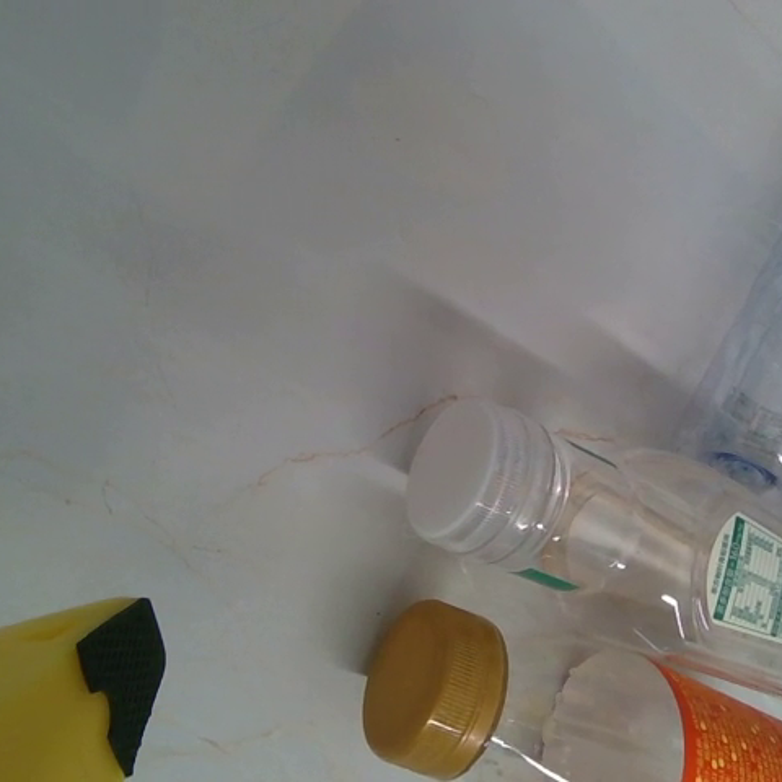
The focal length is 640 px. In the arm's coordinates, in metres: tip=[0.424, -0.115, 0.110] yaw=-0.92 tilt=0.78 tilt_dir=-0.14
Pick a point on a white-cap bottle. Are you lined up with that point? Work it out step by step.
White-cap bottle: at (595, 530)
Going straight down, the gripper lands at: (280, 546)
Error right in the image ≈ 0.068 m
Error up in the image ≈ 0.004 m
Image right, in the arm's axes = (cos(yaw), sin(yaw)) = (cos(-0.92), sin(-0.92)) = (0.606, -0.796)
Image up, in the arm's axes = (-sin(yaw), cos(yaw)) = (0.796, 0.606)
Move = error right × image right + error up × image up = 0.068 × (0.606, -0.796) + 0.004 × (0.796, 0.606) = (0.044, -0.052) m
New position = tip + move = (0.424, -0.115) + (0.044, -0.052) = (0.468, -0.167) m
Length of the move = √(0.044² + (-0.052)²) = 0.068 m
Lined up (within 0.02 m)? 0.068 ≥ 0.02, so no
